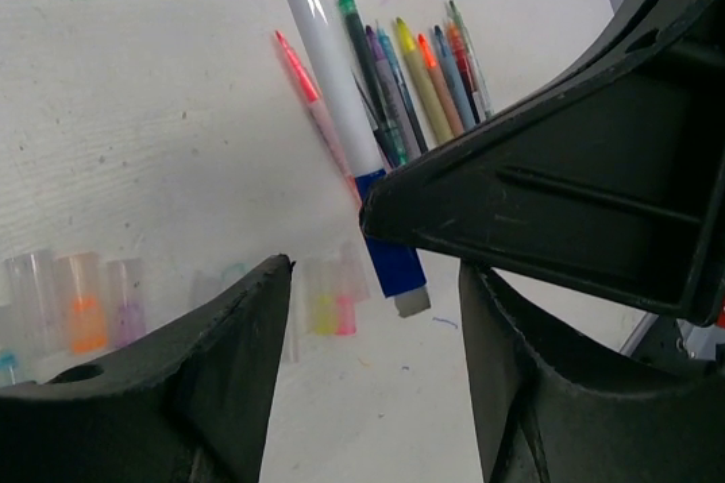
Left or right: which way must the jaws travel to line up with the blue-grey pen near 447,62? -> I'd say right.
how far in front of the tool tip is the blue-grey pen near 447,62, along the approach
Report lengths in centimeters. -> That'd be 24.4 cm.
